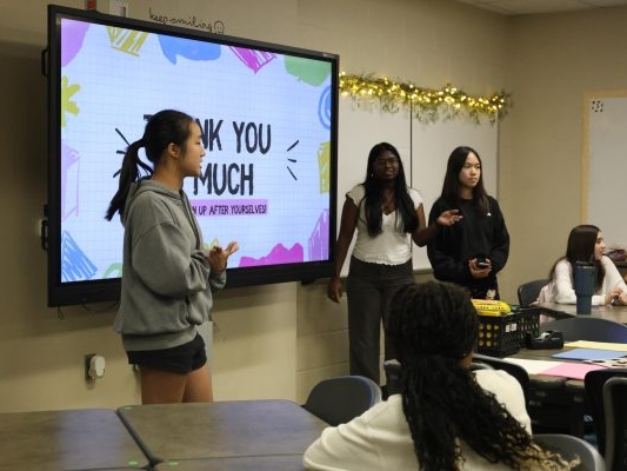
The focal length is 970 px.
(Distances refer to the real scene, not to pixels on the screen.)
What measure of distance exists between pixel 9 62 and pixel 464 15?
4.16 metres

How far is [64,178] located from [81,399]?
3.34ft

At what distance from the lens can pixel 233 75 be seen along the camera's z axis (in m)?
4.81

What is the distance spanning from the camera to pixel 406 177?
21.6ft

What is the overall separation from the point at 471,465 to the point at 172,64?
10.3 ft

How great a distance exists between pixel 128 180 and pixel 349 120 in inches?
118

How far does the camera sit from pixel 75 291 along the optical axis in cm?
404

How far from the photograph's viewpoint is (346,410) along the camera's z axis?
2768 mm

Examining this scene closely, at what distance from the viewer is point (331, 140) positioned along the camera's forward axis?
5.38 meters

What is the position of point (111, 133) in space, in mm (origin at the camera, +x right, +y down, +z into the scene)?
(-873, -439, 4208)

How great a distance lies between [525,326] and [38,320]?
202cm

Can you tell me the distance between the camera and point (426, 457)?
1.70m

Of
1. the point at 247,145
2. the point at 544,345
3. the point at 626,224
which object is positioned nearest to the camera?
the point at 544,345

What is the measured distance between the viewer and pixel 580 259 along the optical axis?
5355 millimetres

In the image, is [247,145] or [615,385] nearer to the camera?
[615,385]

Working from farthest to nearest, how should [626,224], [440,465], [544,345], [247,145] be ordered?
[626,224]
[247,145]
[544,345]
[440,465]

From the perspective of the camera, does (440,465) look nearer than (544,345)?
Yes

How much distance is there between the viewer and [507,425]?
176 centimetres

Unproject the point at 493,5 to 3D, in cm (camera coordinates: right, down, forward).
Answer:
(135, -172, 726)

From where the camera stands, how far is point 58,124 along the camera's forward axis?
3.92 meters

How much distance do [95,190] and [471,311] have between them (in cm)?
267

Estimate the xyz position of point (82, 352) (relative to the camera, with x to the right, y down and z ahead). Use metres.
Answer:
(-1.02, 0.52, 4.33)

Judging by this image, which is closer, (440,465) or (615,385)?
(440,465)
